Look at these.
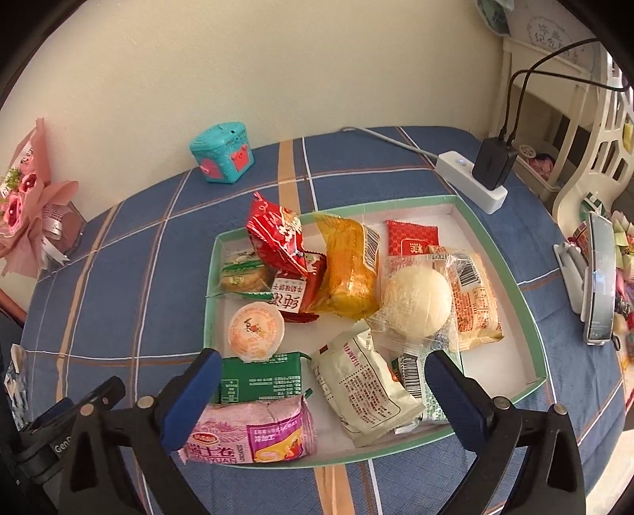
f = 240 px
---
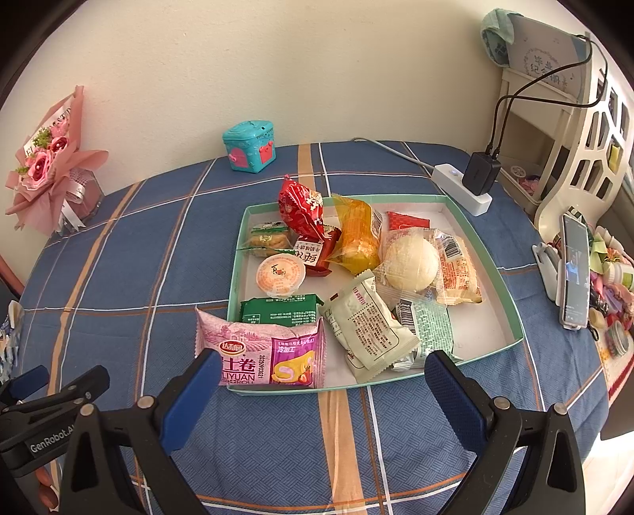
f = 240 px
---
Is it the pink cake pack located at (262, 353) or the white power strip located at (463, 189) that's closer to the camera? the pink cake pack
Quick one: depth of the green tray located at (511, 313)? ~20.8 cm
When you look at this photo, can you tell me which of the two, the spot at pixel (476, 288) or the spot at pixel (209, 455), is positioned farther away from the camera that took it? the spot at pixel (476, 288)
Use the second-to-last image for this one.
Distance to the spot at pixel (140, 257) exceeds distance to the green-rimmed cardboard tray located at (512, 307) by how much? ~11.0 cm
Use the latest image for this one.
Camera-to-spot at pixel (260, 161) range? ~40.8 cm
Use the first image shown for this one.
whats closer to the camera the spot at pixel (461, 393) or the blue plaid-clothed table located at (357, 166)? the spot at pixel (461, 393)
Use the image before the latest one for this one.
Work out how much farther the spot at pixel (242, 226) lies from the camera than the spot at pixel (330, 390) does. ~12.6 cm
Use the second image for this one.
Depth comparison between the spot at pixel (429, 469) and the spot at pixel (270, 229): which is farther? the spot at pixel (270, 229)
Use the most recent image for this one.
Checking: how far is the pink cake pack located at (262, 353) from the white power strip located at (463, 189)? ~38.5 cm
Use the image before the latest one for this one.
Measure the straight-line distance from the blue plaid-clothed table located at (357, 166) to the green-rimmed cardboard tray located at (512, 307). ~28.6 cm
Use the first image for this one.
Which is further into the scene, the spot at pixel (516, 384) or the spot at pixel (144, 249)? the spot at pixel (144, 249)
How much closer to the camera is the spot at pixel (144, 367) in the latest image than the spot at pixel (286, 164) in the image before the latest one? 15.6 cm
